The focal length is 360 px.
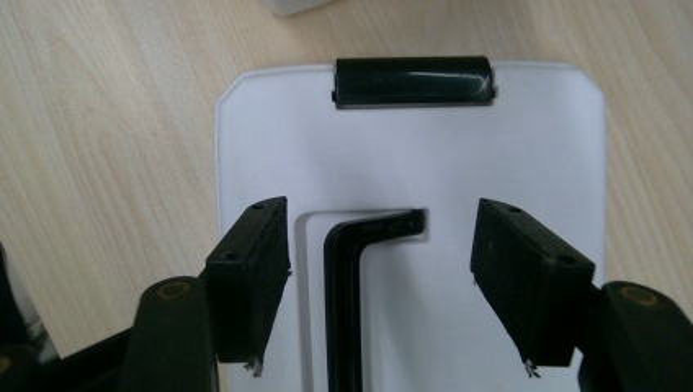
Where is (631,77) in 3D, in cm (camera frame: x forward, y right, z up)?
(18.3, 14.8, 6.1)

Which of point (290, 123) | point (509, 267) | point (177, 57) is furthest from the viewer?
point (177, 57)

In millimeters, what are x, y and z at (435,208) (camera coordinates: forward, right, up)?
(155, 39, -5)

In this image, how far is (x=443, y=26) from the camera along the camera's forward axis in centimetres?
17.7

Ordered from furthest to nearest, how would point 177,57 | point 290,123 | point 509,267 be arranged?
point 177,57
point 290,123
point 509,267

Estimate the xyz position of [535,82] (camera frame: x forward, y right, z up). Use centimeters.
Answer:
(15.3, 8.2, 4.9)

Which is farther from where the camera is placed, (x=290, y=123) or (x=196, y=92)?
(x=196, y=92)

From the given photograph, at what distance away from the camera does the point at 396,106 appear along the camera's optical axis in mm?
151

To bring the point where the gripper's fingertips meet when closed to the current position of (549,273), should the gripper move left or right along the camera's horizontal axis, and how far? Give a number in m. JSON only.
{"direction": "right", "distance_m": 0.031}

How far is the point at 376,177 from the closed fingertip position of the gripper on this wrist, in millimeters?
44

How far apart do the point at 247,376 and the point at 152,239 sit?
0.274 ft

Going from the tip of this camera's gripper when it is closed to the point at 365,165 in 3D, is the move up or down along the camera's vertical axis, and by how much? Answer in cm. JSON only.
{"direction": "up", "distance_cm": 1.9}

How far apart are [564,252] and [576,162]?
0.11 metres

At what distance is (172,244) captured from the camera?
18.2 centimetres

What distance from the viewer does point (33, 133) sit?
0.577 ft

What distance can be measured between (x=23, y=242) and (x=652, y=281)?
13.14 inches

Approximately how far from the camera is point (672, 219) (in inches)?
7.49

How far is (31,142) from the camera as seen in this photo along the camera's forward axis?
0.578 ft

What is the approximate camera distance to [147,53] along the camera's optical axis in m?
0.17

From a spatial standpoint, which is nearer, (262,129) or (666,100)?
(262,129)

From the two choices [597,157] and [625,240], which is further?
[625,240]

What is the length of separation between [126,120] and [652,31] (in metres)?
0.27

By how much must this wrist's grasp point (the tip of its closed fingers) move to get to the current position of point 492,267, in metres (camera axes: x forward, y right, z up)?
(-0.022, 0.028, -0.012)

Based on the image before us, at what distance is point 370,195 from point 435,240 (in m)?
0.04

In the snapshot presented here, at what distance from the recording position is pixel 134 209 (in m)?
0.18

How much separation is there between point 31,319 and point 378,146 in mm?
312

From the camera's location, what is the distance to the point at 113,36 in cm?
17.3
